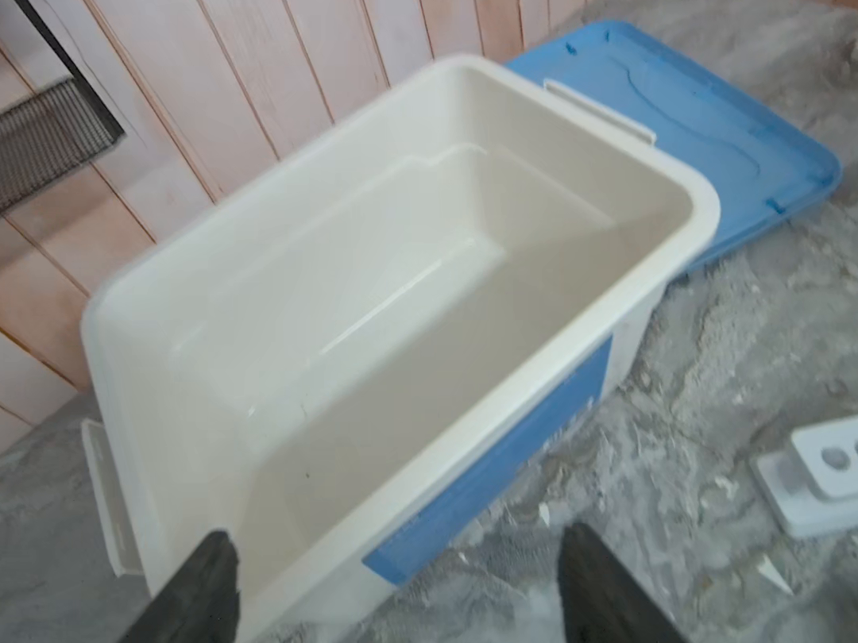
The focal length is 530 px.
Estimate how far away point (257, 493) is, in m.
0.383
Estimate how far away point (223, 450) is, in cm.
38.0
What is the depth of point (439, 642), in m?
0.337
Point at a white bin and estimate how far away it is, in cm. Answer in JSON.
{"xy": [356, 344], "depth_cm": 47.5}
